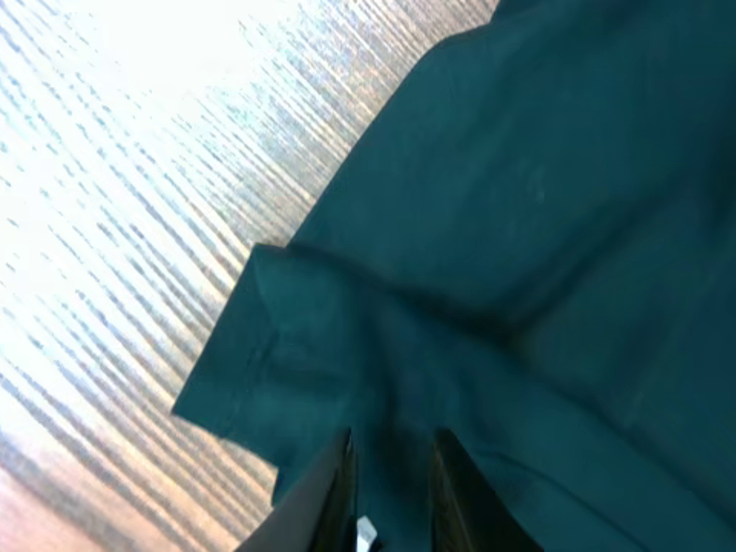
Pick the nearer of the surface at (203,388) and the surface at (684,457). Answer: surface at (203,388)
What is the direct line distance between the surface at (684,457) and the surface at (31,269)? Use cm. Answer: 27.0
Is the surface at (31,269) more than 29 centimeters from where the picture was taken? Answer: No
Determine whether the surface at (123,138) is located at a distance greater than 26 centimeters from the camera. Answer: No
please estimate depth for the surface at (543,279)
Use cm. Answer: 18.9
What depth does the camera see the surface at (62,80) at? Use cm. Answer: 16.4
